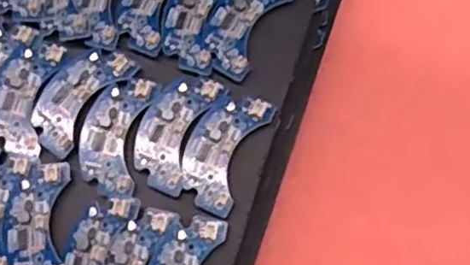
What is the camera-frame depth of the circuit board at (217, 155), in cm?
34.2
